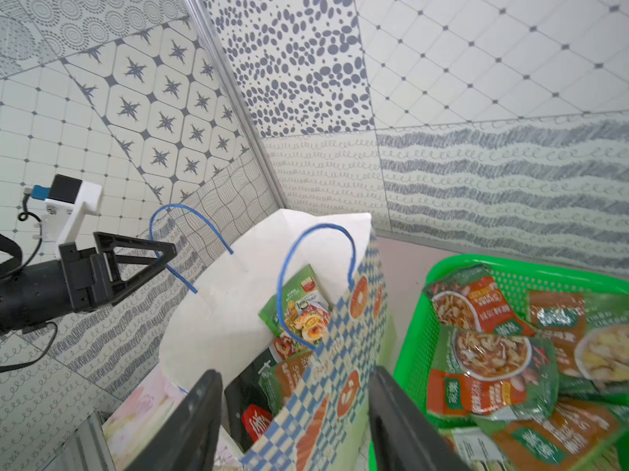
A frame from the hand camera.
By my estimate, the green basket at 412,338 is 40 cm from the camera.
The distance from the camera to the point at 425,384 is 42 cm.
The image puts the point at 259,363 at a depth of 45 cm.
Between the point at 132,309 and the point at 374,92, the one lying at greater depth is the point at 132,309.
